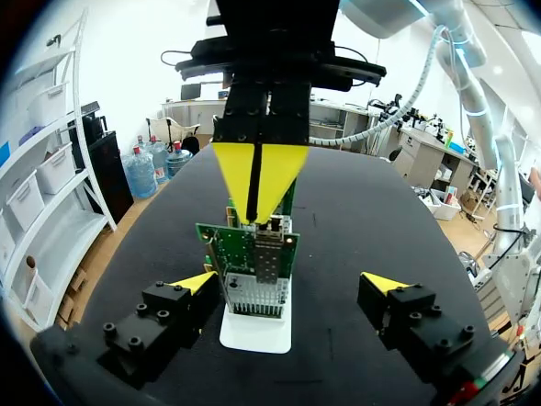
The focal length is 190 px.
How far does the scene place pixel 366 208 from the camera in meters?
0.392

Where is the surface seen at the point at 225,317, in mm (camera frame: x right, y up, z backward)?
(-56, -134, -195)

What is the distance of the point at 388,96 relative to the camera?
86.47 inches

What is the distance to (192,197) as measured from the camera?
39.4cm

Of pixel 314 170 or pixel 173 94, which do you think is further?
pixel 173 94

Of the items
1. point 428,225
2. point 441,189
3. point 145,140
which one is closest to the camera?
point 428,225

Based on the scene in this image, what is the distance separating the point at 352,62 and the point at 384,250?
308 mm

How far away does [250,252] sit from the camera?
123 millimetres

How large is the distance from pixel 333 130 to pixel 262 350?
2.945 metres

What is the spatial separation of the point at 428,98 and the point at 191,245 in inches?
138.79

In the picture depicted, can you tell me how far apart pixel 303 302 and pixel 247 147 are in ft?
0.684

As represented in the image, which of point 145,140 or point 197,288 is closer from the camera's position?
point 197,288

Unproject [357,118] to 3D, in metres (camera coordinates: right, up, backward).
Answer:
(1.266, 1.257, -2.457)

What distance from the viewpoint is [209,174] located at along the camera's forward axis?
1.569 feet

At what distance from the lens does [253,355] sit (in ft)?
0.536

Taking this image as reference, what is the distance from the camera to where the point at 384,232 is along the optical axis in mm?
330

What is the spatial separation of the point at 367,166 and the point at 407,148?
5.052 ft

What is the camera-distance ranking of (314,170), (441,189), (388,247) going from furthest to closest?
(441,189)
(314,170)
(388,247)

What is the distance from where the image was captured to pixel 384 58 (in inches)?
74.62

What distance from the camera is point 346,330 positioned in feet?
0.612

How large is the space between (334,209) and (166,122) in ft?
6.375

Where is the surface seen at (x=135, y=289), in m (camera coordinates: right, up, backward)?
(-0.197, -0.122, -0.206)

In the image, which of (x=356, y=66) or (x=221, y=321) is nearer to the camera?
(x=356, y=66)
